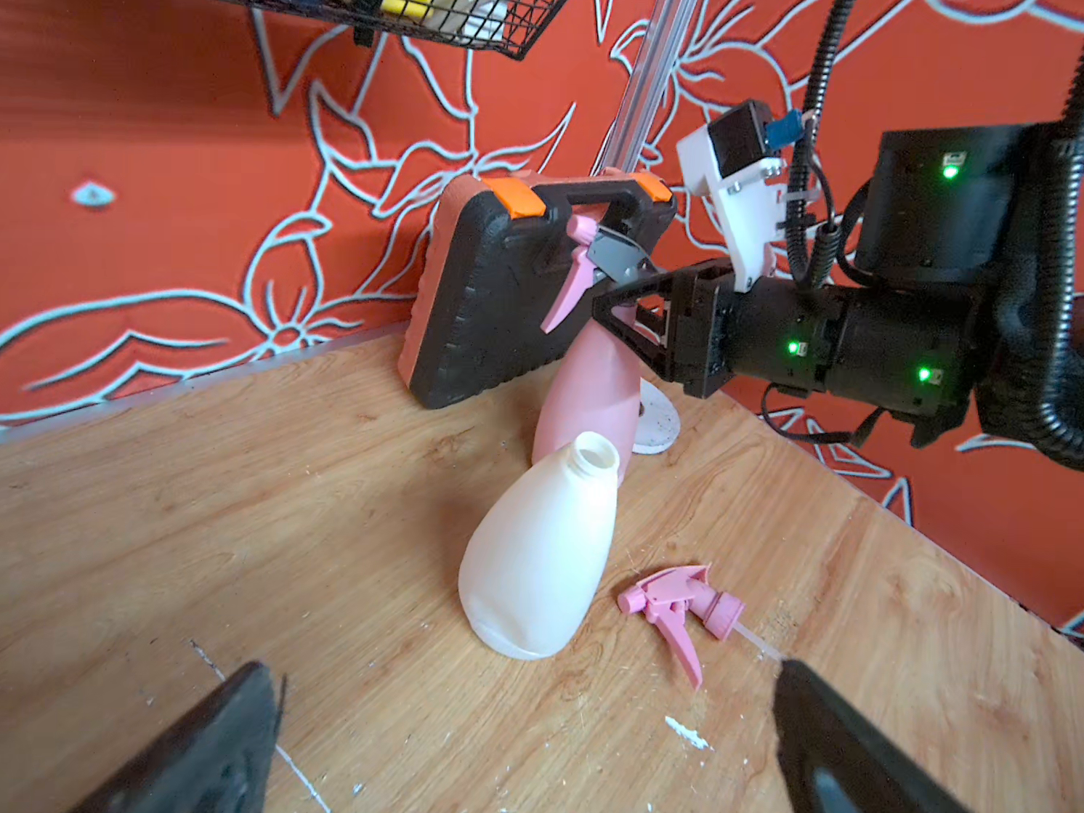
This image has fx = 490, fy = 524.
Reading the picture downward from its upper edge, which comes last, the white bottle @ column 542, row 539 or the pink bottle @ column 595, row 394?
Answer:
the white bottle
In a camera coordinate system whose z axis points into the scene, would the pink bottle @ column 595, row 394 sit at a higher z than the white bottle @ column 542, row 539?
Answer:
yes
